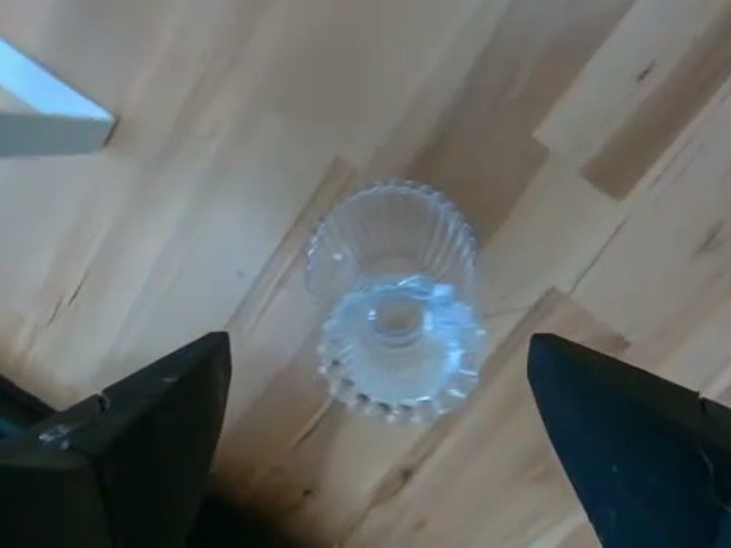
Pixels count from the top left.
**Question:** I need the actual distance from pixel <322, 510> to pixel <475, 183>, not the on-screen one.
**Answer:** 6.3 in

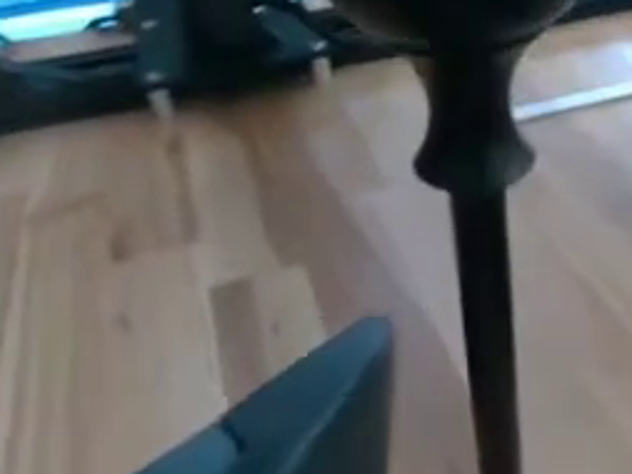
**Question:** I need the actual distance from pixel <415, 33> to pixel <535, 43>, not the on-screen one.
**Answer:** 20.5 in

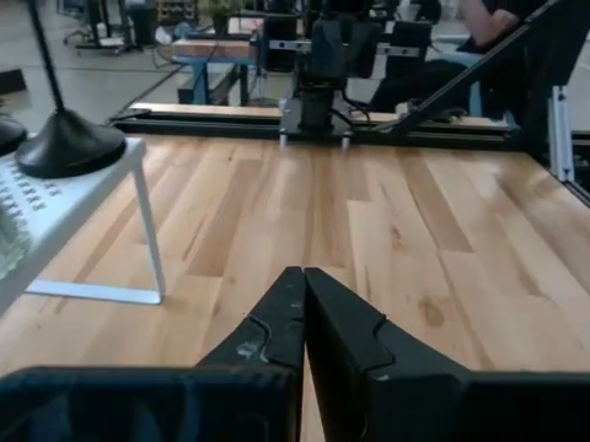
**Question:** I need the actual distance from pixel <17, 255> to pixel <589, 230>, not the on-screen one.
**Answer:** 22.9 in

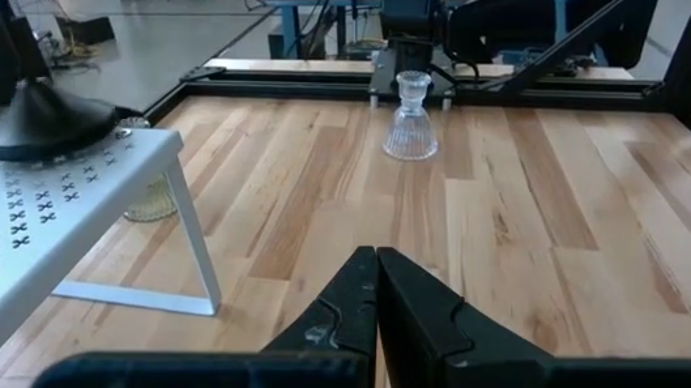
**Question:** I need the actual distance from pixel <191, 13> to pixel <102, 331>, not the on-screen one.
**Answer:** 195.9 in

